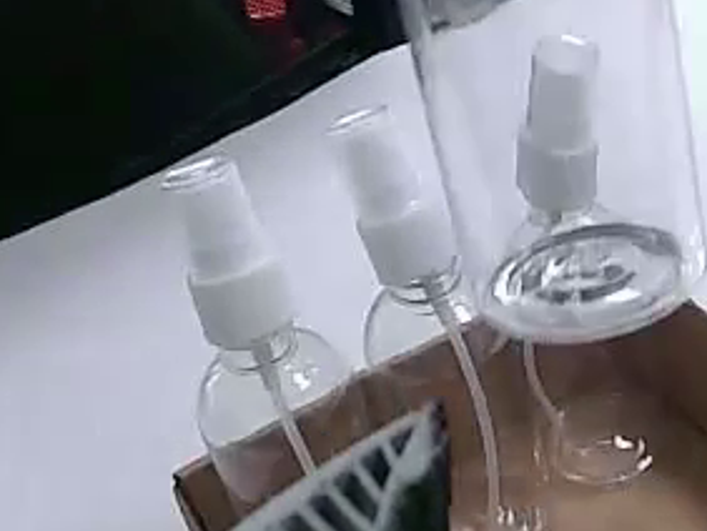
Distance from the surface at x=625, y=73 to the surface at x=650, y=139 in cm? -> 1.6
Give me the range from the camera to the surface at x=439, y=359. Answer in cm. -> 30.0
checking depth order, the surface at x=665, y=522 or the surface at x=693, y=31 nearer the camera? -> surface at x=665, y=522
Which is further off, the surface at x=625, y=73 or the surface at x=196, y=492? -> surface at x=196, y=492
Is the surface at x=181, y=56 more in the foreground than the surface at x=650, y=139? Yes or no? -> No.
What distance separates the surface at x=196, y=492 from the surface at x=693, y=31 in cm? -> 37.0
